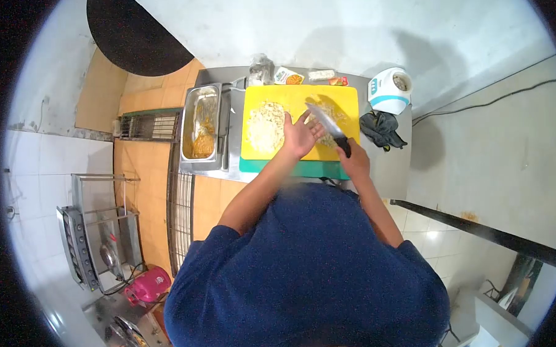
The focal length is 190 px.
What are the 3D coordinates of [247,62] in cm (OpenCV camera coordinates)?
(-13.0, -43.6, 65.1)

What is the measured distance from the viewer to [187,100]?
70.5cm

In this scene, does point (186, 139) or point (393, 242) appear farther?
point (186, 139)

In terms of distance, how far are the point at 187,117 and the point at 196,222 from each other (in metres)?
1.202

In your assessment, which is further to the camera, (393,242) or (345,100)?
(345,100)

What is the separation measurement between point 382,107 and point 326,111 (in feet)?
0.778

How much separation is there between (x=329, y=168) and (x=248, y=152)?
12.20 inches

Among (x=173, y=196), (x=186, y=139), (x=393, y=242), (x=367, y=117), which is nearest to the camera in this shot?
(x=393, y=242)

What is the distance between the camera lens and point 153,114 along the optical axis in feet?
5.086

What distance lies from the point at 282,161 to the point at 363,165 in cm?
23.5

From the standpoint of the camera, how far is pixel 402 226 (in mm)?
1399

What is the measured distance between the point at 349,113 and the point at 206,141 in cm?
58.2

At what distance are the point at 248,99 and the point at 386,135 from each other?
1.848ft

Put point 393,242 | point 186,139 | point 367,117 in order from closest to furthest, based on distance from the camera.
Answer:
point 393,242
point 367,117
point 186,139

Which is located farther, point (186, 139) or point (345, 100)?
point (186, 139)

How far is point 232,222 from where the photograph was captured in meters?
0.417

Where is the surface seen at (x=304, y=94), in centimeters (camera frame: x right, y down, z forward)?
(9.7, -30.4, 67.8)

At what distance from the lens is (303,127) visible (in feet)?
1.782

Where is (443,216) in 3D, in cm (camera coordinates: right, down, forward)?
(80.9, 21.8, 65.0)

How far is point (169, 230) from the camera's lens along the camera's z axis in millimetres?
1684

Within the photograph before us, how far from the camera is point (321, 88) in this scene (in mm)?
667

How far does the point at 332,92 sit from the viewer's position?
2.170 ft

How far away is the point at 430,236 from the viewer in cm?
140.9
